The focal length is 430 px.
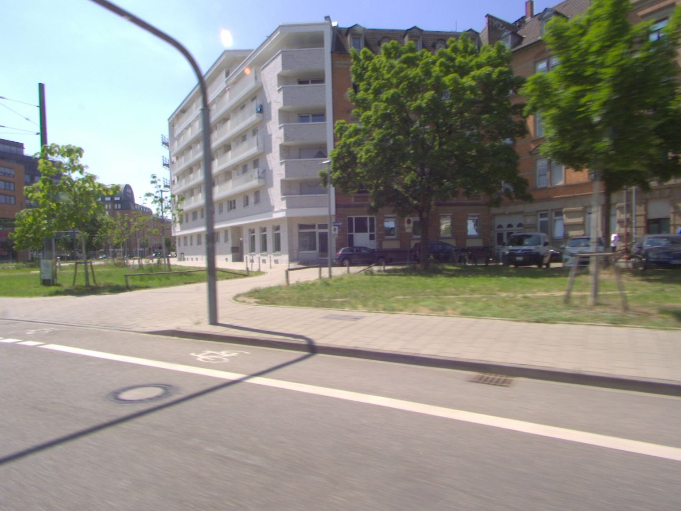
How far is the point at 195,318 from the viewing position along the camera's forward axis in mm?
9901

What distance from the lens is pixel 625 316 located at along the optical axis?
812 cm

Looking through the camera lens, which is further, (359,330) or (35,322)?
(35,322)

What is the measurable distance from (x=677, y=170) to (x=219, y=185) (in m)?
40.2

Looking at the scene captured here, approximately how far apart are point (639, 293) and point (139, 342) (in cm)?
1181

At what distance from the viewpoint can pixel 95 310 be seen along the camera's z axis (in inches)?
462

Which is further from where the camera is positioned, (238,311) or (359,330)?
(238,311)

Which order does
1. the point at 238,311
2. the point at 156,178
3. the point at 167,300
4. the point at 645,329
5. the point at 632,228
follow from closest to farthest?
the point at 645,329 → the point at 238,311 → the point at 167,300 → the point at 156,178 → the point at 632,228

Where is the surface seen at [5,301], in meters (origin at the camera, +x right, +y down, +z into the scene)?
(-11.31, 1.50, 14.45)

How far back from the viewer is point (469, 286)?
46.3 feet

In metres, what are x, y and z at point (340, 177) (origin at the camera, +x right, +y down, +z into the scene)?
(0.01, -3.58, 20.87)

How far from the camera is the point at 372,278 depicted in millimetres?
17793

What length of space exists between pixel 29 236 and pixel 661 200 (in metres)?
60.1

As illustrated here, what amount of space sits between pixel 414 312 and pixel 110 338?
6.11 m

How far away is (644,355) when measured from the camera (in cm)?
576

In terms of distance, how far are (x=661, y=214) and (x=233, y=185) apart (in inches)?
1363

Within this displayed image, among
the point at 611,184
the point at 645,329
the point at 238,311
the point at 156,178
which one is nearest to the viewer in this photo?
the point at 645,329

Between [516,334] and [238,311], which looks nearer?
[516,334]

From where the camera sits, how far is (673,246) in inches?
685

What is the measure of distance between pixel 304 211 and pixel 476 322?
2772cm

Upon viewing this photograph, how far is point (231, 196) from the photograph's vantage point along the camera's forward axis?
45836mm

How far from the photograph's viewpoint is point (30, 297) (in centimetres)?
1538

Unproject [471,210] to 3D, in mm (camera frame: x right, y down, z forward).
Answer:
(11016, -3611, 36848)
